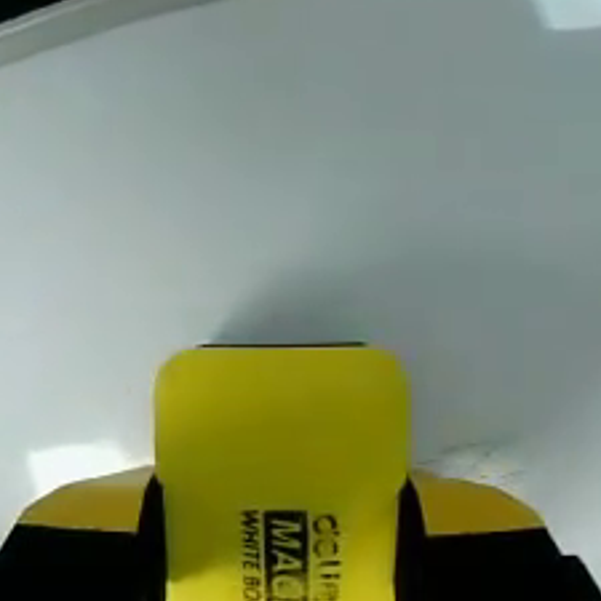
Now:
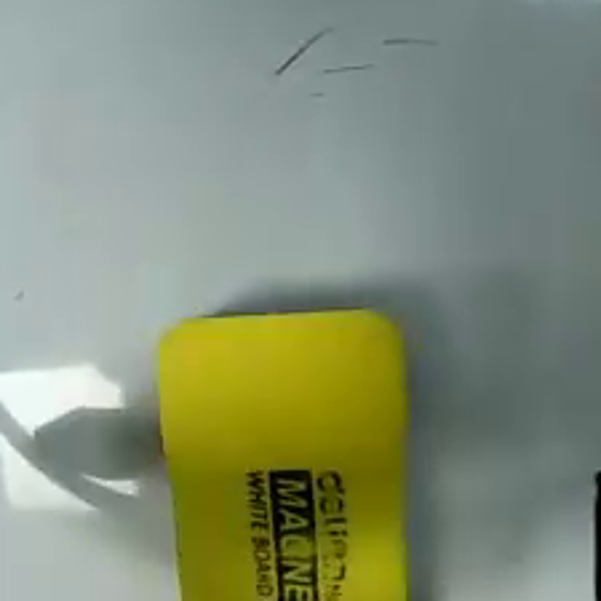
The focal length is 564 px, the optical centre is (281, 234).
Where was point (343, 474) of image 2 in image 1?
moved
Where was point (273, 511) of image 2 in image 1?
moved
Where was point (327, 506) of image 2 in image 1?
moved
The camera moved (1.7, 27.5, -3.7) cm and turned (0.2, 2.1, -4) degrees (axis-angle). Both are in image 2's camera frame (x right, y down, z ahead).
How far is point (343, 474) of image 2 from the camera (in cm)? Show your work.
In image 1: it moved, so can't triangulate
Estimated depth ≈ 10.5 cm
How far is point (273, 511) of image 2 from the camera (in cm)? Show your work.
In image 1: it moved, so can't triangulate
Estimated depth ≈ 10.4 cm
